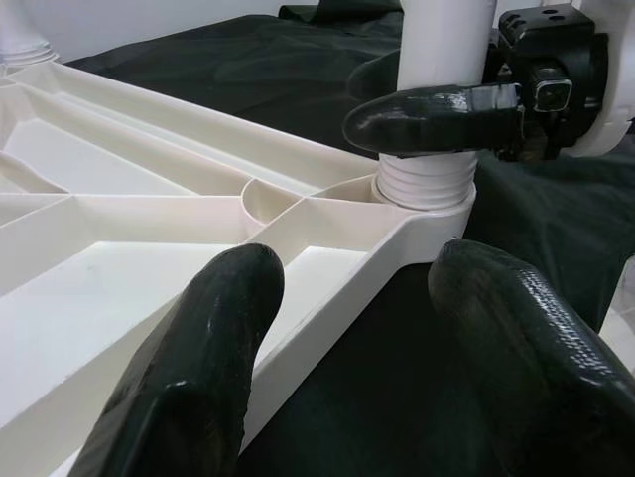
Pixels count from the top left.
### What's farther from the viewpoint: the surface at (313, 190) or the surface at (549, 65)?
surface at (313, 190)

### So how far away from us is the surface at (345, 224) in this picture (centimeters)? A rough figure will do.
19

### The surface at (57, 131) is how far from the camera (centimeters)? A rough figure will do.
33

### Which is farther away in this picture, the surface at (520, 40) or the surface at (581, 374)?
surface at (520, 40)

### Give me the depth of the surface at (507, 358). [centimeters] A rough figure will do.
7

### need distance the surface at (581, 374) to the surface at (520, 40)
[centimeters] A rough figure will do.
14

